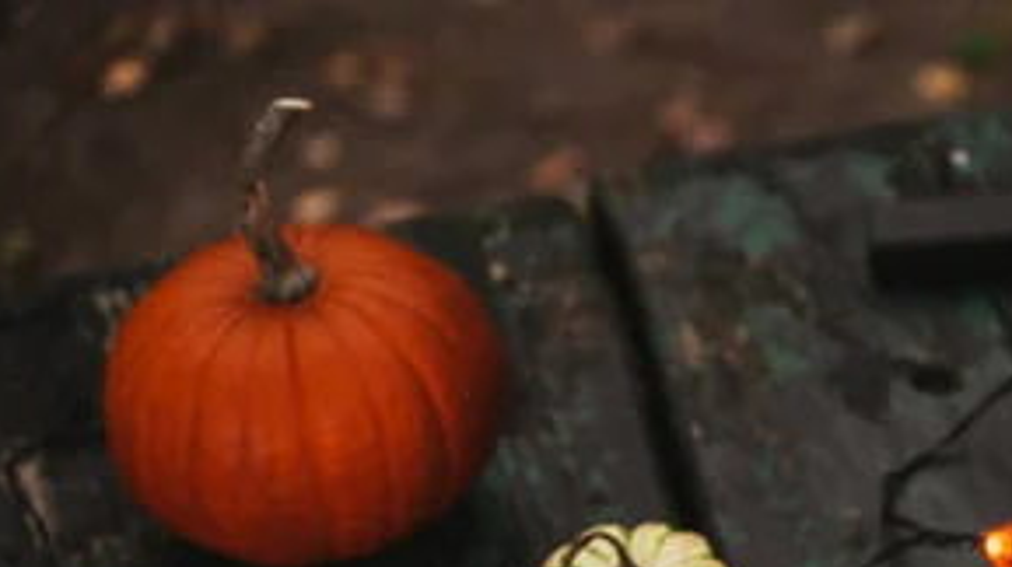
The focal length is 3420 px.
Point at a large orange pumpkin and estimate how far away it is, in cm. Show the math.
Pixel: (302, 386)
Endpoints: (106, 414), (502, 358)
Span in pixels = √((502 - 106)² + (414 - 358)²) = 400 px
Real span ≈ 14.1 cm
Distance from the camera = focal length × real span / span in pixels = 3420 × 14.1 / 400 = 120.6 cm
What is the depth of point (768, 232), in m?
1.39
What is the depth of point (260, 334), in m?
1.20
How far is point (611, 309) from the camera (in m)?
1.37
